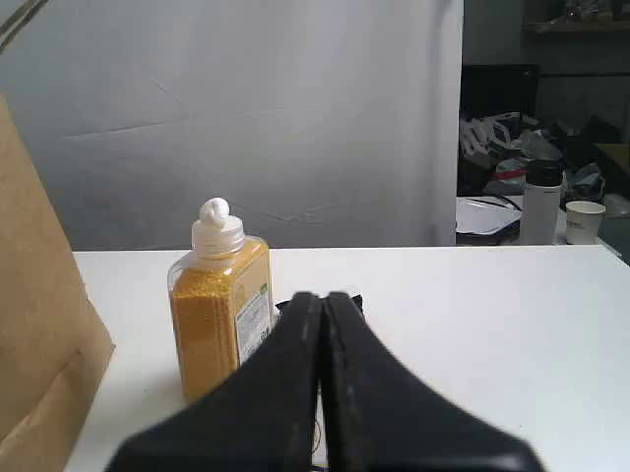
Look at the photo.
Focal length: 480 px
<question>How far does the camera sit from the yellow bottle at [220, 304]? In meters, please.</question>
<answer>It's roughly 0.368 meters from the lens.</answer>
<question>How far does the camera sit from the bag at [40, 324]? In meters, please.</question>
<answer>It's roughly 0.338 meters from the lens.</answer>
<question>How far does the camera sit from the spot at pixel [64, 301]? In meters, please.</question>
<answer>It's roughly 0.379 meters from the lens.</answer>
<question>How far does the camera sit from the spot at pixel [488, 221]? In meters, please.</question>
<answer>It's roughly 1.416 meters from the lens.</answer>
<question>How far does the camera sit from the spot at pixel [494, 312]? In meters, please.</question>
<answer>It's roughly 0.552 meters from the lens.</answer>
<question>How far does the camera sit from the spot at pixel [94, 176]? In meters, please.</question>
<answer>It's roughly 0.987 meters from the lens.</answer>
